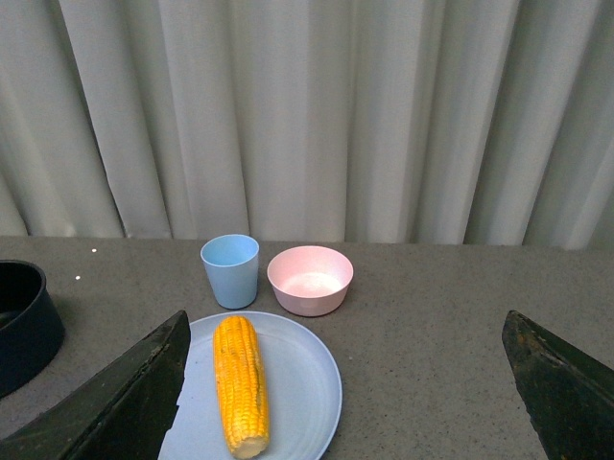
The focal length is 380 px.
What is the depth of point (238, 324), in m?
0.438
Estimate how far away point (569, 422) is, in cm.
7.5
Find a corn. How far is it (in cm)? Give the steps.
Pixel: (237, 363)
Opposite edges: (216, 389), (265, 384)
Size in pixels = √((265 − 216)² + (389 − 384)²) = 49 px
True size ≈ 4.7 cm
Depth = focal length × true size / size in pixels = 380 × 4.7 / 49 = 36.4 cm
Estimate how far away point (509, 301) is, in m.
0.541
